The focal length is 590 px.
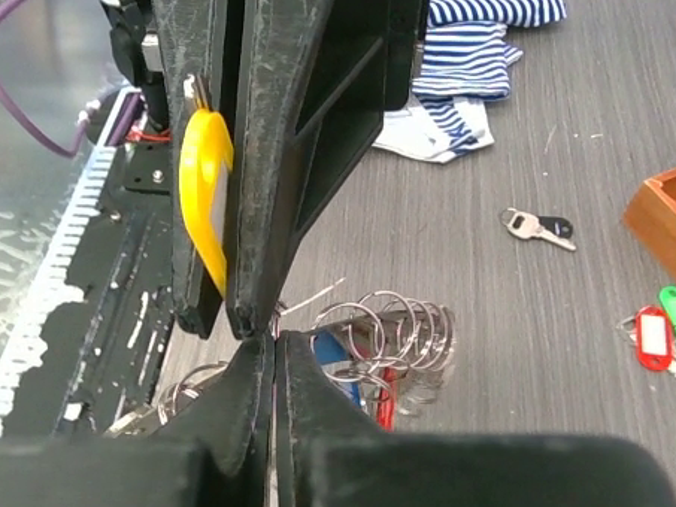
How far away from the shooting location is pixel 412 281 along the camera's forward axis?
0.466 metres

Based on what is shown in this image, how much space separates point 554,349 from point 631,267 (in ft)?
0.321

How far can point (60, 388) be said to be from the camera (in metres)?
0.419

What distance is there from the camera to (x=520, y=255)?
1.564 ft

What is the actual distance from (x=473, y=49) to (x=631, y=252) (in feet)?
0.792

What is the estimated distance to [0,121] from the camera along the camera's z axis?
1.924 feet

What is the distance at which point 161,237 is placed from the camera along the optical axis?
0.497 metres

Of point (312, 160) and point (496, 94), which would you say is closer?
point (312, 160)

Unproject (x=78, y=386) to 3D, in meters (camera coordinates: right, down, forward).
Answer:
(-0.195, 0.100, 0.420)

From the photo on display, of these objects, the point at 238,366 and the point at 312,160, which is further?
the point at 312,160

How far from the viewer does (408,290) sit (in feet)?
1.515

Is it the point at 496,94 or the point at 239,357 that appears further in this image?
the point at 496,94

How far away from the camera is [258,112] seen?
4.20 inches

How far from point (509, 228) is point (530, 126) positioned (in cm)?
12.4

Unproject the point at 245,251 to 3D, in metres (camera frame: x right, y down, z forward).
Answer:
(-0.017, 0.000, 0.108)

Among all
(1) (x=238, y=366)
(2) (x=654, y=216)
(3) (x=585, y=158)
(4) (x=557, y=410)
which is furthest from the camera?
(3) (x=585, y=158)

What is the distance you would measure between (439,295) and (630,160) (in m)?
0.219

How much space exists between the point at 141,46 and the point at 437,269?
11.42 inches

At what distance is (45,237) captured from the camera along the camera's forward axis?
0.498 m

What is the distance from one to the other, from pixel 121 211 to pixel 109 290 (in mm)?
82

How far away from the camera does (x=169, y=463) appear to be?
3.5 centimetres

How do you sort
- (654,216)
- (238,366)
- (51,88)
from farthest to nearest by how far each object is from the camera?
(51,88) > (654,216) > (238,366)

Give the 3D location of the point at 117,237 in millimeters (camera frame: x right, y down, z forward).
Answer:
(-192, -14, 496)
